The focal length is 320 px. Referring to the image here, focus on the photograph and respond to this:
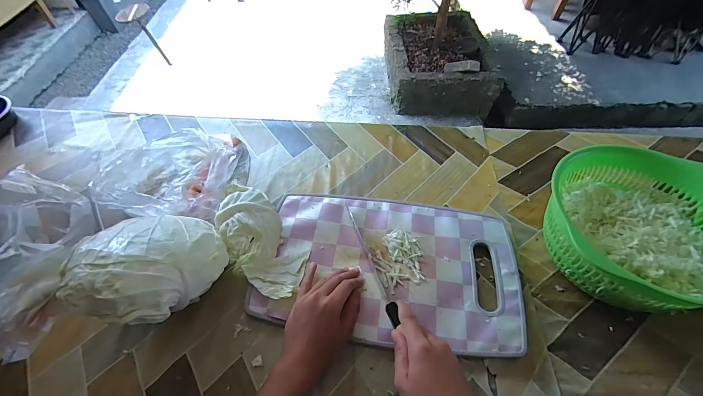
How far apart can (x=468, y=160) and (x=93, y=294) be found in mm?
573

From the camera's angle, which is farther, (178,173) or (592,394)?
(178,173)

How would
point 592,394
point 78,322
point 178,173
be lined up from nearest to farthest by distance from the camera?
1. point 592,394
2. point 78,322
3. point 178,173

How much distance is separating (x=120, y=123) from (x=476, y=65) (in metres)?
2.02

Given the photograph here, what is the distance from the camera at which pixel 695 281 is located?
37.1cm

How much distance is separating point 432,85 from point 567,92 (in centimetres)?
94.7

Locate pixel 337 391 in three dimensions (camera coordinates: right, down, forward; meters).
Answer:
(-0.016, 0.221, 0.370)

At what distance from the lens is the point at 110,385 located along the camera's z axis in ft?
1.22

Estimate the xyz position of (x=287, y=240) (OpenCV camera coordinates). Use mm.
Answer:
(-95, 63, 479)

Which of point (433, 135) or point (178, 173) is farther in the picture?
point (433, 135)

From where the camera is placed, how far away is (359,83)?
2.54m

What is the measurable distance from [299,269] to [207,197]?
0.662ft

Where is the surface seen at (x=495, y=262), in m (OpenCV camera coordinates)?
(0.202, 0.090, 0.457)

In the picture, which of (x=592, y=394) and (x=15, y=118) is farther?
(x=15, y=118)

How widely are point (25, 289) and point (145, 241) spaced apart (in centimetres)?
16.3

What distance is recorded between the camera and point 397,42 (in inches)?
92.57

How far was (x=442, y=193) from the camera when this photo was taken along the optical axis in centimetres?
55.3

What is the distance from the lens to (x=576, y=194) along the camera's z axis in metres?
0.46

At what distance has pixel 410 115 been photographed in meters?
2.23

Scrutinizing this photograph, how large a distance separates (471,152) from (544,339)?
1.094 feet

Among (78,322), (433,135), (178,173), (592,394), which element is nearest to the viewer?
(592,394)

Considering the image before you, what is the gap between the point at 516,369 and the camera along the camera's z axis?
386 mm

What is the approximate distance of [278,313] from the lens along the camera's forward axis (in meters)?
0.41
